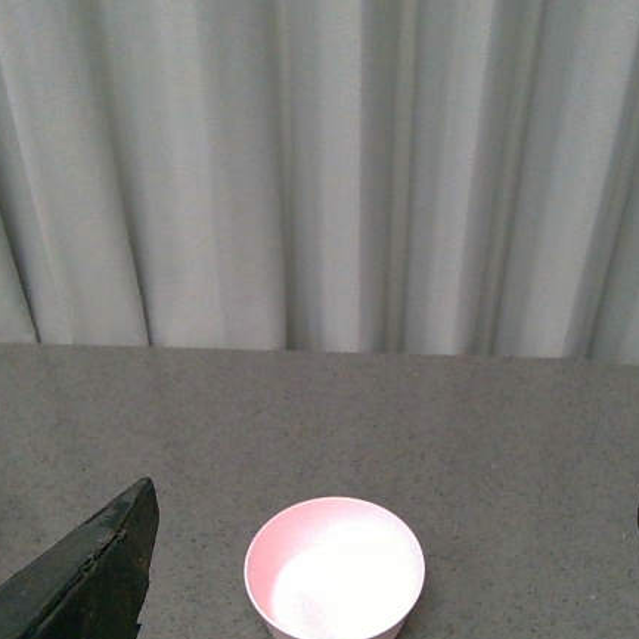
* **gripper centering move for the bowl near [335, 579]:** 1.1 cm to the left, 29.1 cm down
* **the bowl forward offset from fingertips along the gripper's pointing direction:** 22.2 cm
